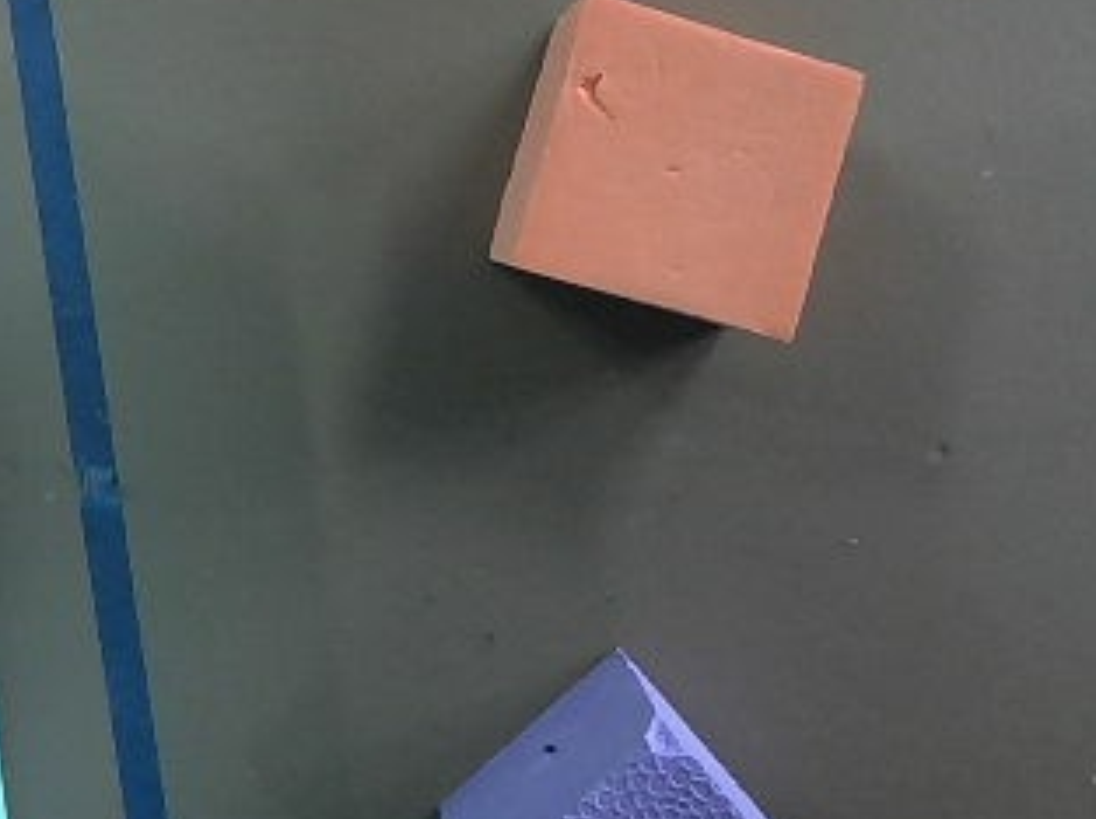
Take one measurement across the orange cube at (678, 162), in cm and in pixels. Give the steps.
Actual size ≈ 6.0 cm
Opposite edges: (639, 301), (717, 28)
Apparent size = sqrt((717 - 639)^2 + (301 - 28)^2) = 284 px
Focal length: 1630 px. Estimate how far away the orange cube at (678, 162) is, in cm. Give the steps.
Depth = focal length * actual size / apparent size = 1630 * 6.0 / 284 = 34.4 cm
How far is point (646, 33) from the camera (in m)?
0.34
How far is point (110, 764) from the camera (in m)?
0.39
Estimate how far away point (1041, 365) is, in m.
0.41
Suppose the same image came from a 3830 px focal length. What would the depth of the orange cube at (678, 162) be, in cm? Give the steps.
Depth = focal length * actual size / apparent size = 3830 * 6.0 / 284 = 80.9 cm
